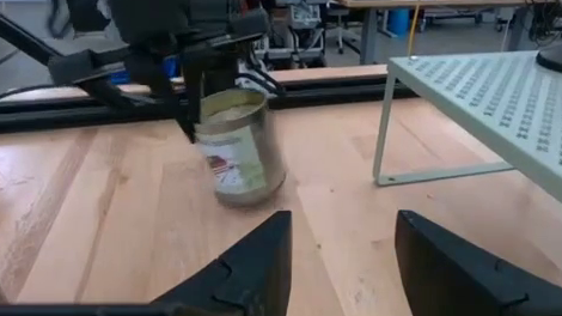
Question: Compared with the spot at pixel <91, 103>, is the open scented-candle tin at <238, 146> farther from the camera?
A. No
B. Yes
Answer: A

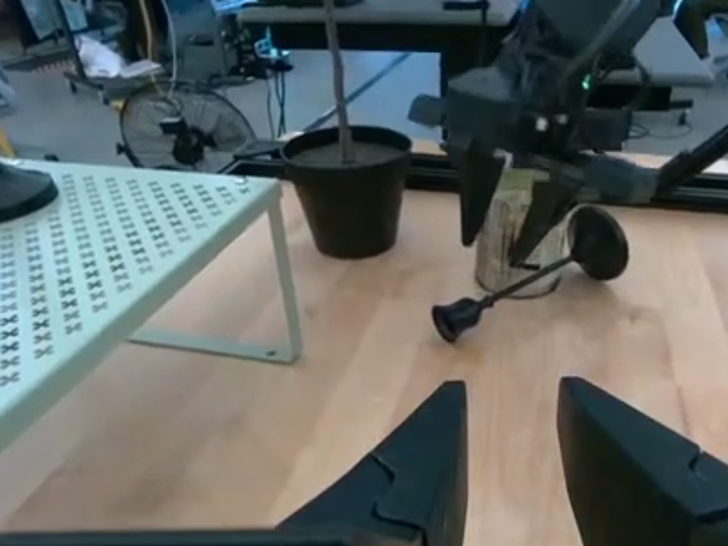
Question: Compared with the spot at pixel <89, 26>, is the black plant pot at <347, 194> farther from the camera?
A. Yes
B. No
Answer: B

